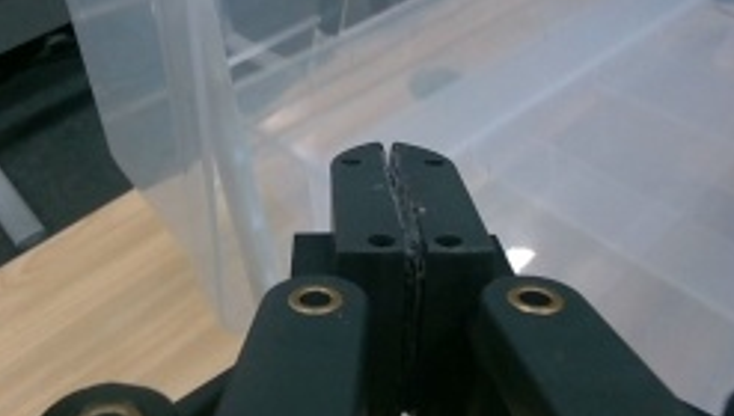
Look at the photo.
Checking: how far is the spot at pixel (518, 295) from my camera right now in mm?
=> 82
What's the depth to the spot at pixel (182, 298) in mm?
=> 376
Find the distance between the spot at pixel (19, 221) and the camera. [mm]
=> 1373
